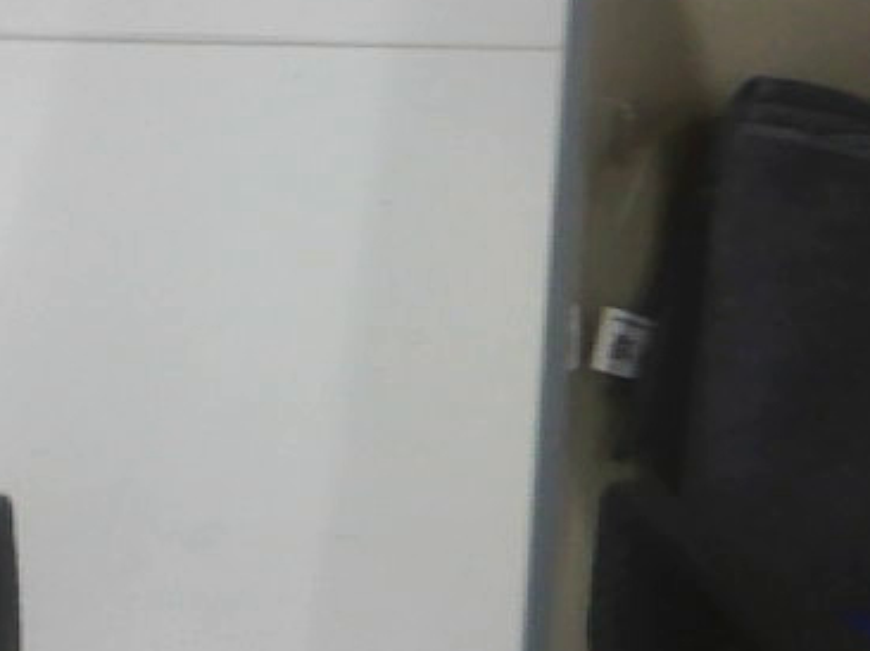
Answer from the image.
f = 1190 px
**How much further along its pointing direction must the tool tip go to reach the level of the dark grey folded cloth at (868,333)?
a. 605 millimeters
b. 287 millimeters**
b

**Exercise: find the lateral displacement from the fingertips to the dark grey folded cloth at (868,333).
a. right: 211 millimeters
b. left: 211 millimeters**
a

